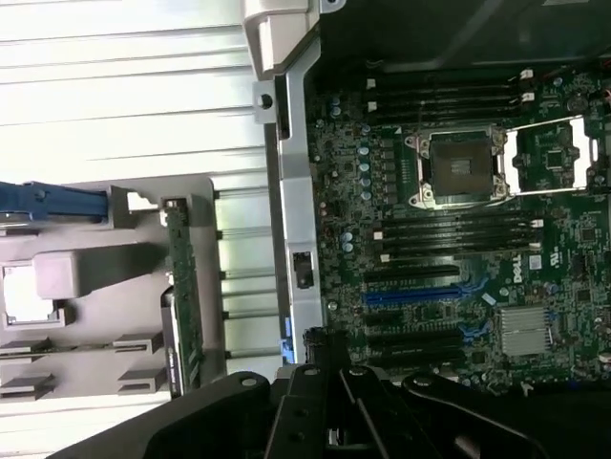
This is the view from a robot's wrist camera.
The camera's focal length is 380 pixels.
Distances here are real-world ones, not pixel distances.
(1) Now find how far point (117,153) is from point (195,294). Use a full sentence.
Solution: The Euclidean distance from point (195,294) to point (117,153) measures 16.1 cm.
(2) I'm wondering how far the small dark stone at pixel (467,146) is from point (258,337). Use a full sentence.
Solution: I can't find the small dark stone in this picture.
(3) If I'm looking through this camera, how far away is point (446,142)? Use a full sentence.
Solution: Relative to the camera, point (446,142) sits at a depth of 34.9 cm.
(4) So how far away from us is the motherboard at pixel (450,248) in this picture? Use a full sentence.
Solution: The depth of the motherboard at pixel (450,248) is 35.3 cm.
